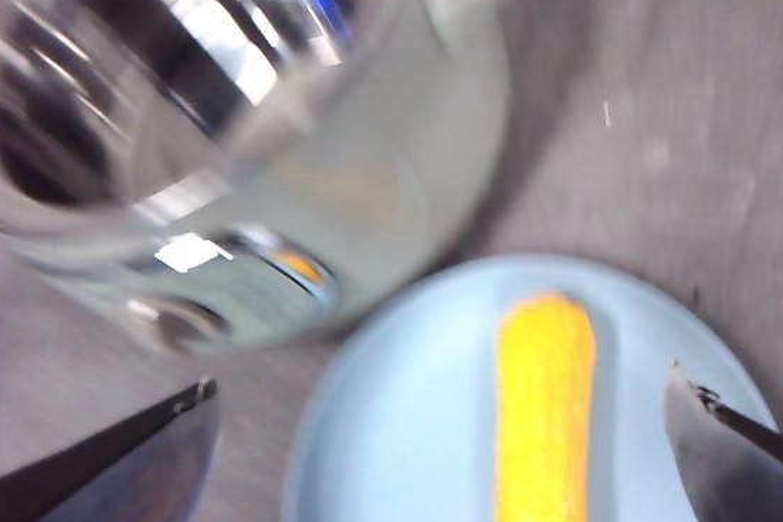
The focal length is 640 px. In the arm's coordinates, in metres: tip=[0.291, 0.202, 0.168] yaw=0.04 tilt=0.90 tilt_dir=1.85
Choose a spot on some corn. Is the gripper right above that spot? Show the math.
Corn: pixel (545, 345)
Going straight down, the gripper lands at: (538, 492)
Gap right in the image ≈ 0.006 m
Gap up in the image ≈ 0.055 m
Image right, in the arm's axes = (cos(yaw), sin(yaw)) = (cos(0.04), sin(0.04)) = (0.999, 0.040)
Image up, in the arm's axes = (-sin(yaw), cos(yaw)) = (-0.040, 0.999)
Move = gap right · image right + gap up · image up = 0.006 · (0.999, 0.040) + 0.055 · (-0.040, 0.999) = (0.004, 0.055) m
New position = tip + move = (0.291, 0.202) + (0.004, 0.055) = (0.295, 0.257) m
Distance to move = √(0.004² + 0.055²) = 0.055 m
Lined up (within 0.02 m)? 0.055 ≥ 0.02, so no
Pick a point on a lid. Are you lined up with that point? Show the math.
Lid: pixel (158, 61)
Going straight down, the gripper lands at: (538, 492)
Gap right in the image ≈ -0.185 m
Gap up in the image ≈ 0.224 m
Image right, in the arm's axes = (cos(yaw), sin(yaw)) = (cos(0.04), sin(0.04)) = (0.999, 0.040)
Image up, in the arm's axes = (-sin(yaw), cos(yaw)) = (-0.040, 0.999)
Move = gap right · image right + gap up · image up = -0.185 · (0.999, 0.040) + 0.224 · (-0.040, 0.999) = (-0.194, 0.216) m
New position = tip + move = (0.291, 0.202) + (-0.194, 0.216) = (0.097, 0.418) m
Distance to move = √((-0.194)² + 0.216²) = 0.290 m
Lined up (within 0.02 m)? 0.290 ≥ 0.02, so no
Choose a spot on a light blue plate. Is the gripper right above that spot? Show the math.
Light blue plate: pixel (387, 498)
Going straight down, the gripper lands at: (538, 492)
Gap right in the image ≈ -0.072 m
Gap up in the image ≈ 0.006 m
Image right, in the arm's axes = (cos(yaw), sin(yaw)) = (cos(0.04), sin(0.04)) = (0.999, 0.040)
Image up, in the arm's axes = (-sin(yaw), cos(yaw)) = (-0.040, 0.999)
Move = gap right · image right + gap up · image up = -0.072 · (0.999, 0.040) + 0.006 · (-0.040, 0.999) = (-0.072, 0.003) m
New position = tip + move = (0.291, 0.202) + (-0.072, 0.003) = (0.219, 0.205) m
Distance to move = √((-0.072)² + 0.003²) = 0.072 m
Lined up (within 0.02 m)? 0.072 ≥ 0.02, so no
